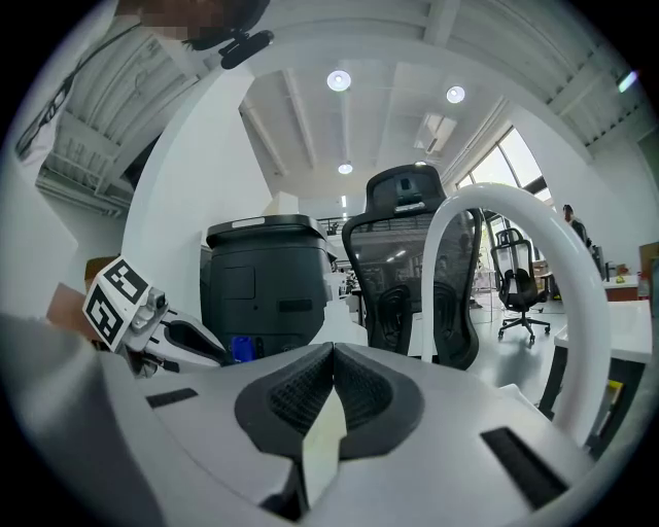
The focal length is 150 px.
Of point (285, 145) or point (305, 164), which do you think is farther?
point (305, 164)

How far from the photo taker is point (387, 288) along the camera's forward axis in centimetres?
58.3

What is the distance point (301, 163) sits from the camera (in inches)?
216.05

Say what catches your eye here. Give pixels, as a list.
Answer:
- white ceiling (309, 113)

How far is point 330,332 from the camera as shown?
20.0 cm

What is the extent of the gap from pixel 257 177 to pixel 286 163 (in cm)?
407.6

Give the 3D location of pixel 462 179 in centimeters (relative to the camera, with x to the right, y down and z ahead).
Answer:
(488.8, -326.9, 440.4)

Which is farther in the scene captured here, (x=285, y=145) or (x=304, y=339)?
(x=285, y=145)

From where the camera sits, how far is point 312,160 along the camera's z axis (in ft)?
17.621

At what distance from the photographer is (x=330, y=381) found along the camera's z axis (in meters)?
0.098

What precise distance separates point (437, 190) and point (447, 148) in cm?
635.5

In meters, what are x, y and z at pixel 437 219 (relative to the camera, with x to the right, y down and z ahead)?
(0.100, -0.045, 0.131)

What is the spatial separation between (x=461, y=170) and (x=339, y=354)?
7.131m

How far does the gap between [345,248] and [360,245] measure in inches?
2.53

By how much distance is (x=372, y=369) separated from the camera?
2.67 inches

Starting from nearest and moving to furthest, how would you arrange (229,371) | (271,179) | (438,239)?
(229,371) < (438,239) < (271,179)

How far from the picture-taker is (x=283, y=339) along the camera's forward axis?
508 mm

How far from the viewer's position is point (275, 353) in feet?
1.644
